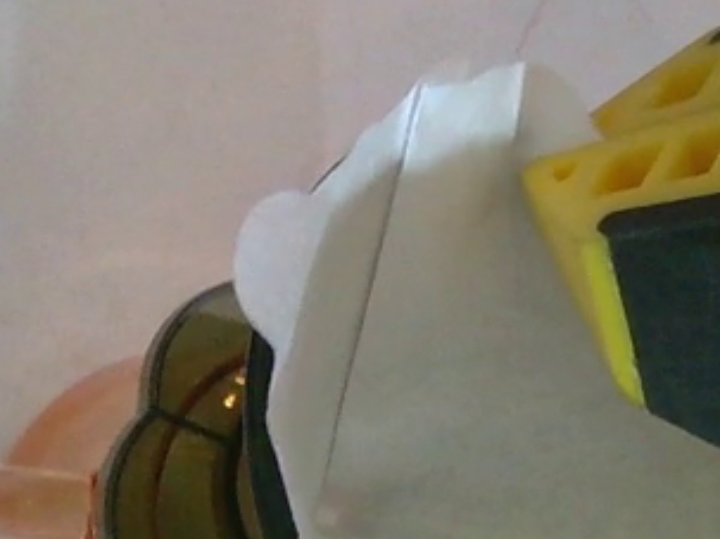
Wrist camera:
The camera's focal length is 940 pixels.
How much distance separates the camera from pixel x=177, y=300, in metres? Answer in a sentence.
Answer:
Pixel x=177, y=300 has a depth from the camera of 0.293 m.
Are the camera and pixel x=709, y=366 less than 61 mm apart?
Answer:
No
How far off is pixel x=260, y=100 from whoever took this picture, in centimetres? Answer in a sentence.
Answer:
Pixel x=260, y=100 has a depth from the camera of 33.5 cm.
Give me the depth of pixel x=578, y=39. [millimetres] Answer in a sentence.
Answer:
Pixel x=578, y=39 appears at a camera distance of 449 mm.
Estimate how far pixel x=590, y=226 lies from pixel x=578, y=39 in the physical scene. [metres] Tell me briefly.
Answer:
Straight-line distance, pixel x=578, y=39 to pixel x=590, y=226: 0.354 m.
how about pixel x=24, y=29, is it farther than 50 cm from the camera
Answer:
No
